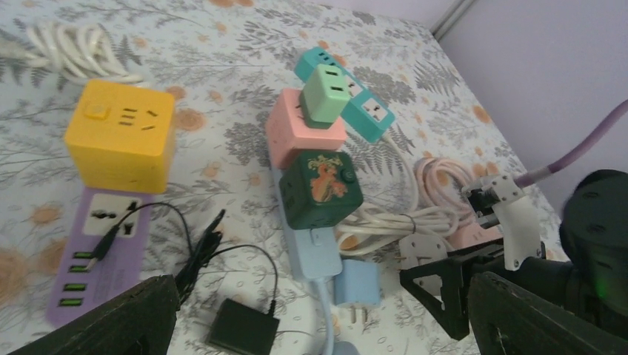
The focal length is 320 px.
- If this photo were flipped upside down, would the yellow cube at column 121, row 129 appear below the green cube at column 319, row 186?
- yes
- Would pushing the yellow cube at column 121, row 129 toward the gripper mean moving it leftward in the camera's view?
- no
- In a frame centered on the yellow cube at column 121, row 129 with image x pointing right, is the x coordinate of the green cube at column 319, row 186 positive or negative?
- positive
